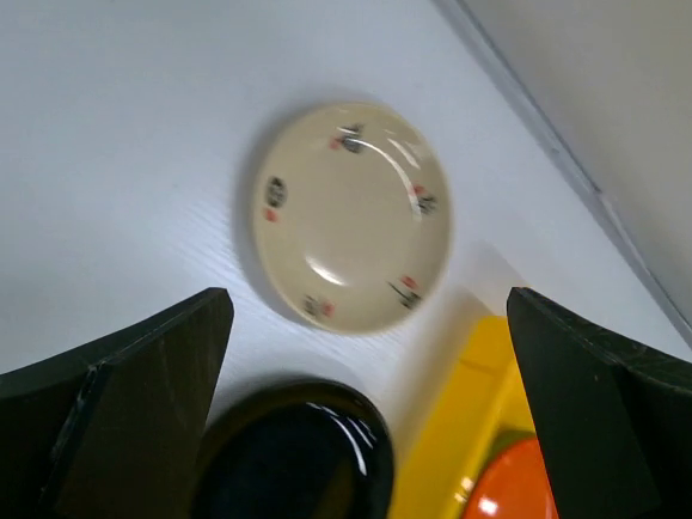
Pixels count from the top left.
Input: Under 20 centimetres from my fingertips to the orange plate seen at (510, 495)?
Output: No
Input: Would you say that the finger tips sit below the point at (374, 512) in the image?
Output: No
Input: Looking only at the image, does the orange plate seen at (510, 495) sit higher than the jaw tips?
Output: No
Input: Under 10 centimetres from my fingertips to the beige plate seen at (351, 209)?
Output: No
